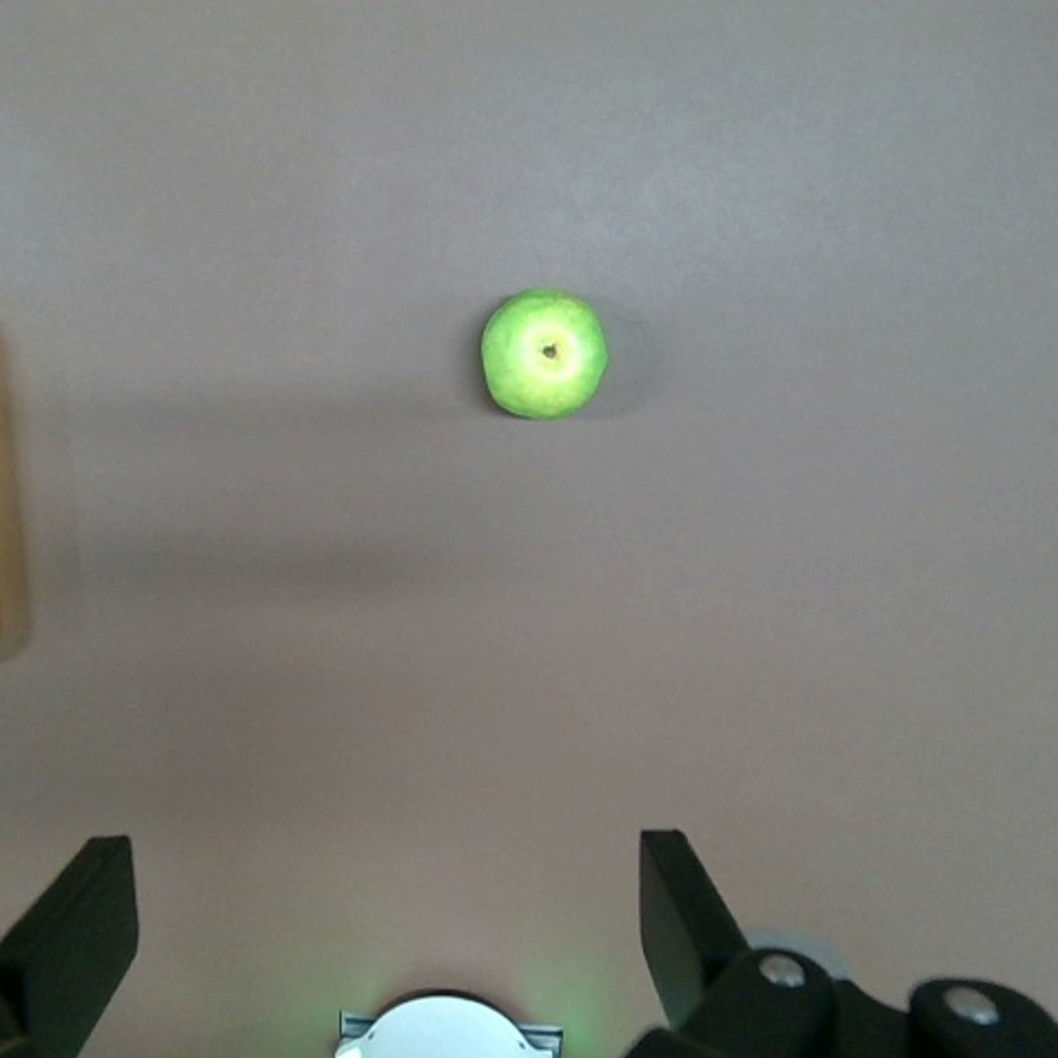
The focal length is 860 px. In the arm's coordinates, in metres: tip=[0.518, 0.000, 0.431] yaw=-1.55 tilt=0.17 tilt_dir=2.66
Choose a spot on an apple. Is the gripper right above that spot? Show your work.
Apple: at (544, 344)
Going straight down, the gripper lands at: (474, 456)
Error right in the image ≈ 0.043 m
Error up in the image ≈ 0.076 m
Image right, in the arm's axes = (cos(yaw), sin(yaw)) = (cos(-1.55), sin(-1.55)) = (0.021, -1.000)
Image up, in the arm's axes = (-sin(yaw), cos(yaw)) = (1.000, 0.021)
Move = error right * image right + error up * image up = 0.043 * (0.021, -1.000) + 0.076 * (1.000, 0.021) = (0.077, -0.041) m
New position = tip + move = (0.518, 0.000) + (0.077, -0.041) = (0.595, -0.041) m
Distance to move = sqrt(0.077^2 + (-0.041)^2) = 0.087 m
Lined up (within 0.02 m)? 0.087 >= 0.02, so no
